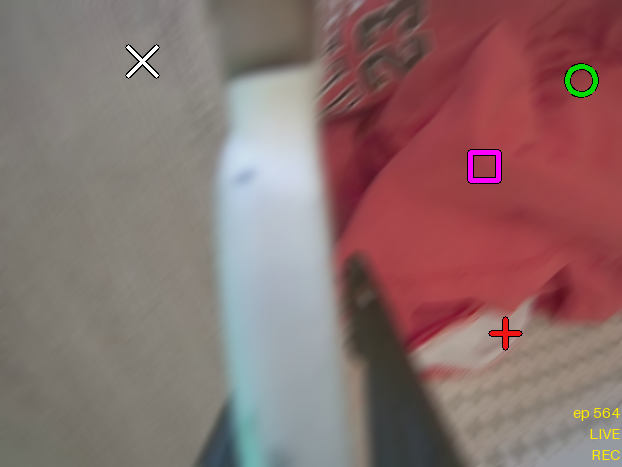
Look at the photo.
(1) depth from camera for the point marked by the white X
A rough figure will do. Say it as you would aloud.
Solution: twenty-three centimetres
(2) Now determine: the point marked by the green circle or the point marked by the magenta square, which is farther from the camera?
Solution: the point marked by the green circle
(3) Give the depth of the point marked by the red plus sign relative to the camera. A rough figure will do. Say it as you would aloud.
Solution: eighteen centimetres
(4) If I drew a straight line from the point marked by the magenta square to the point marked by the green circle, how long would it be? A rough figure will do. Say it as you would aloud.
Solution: nine centimetres
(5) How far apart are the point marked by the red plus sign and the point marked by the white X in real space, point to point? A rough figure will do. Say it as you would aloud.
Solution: thirty centimetres
